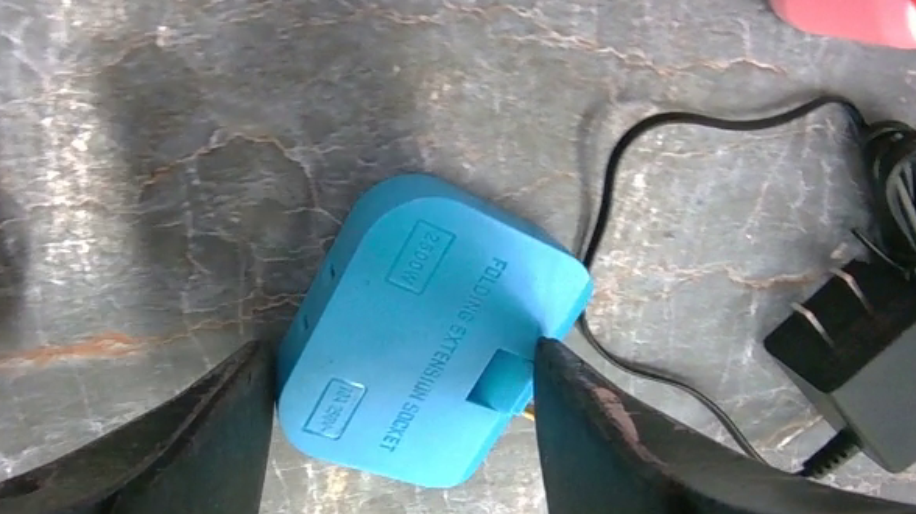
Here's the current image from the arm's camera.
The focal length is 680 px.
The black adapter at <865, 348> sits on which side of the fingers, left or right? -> Right
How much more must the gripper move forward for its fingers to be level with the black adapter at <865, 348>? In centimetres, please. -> 1.0 centimetres
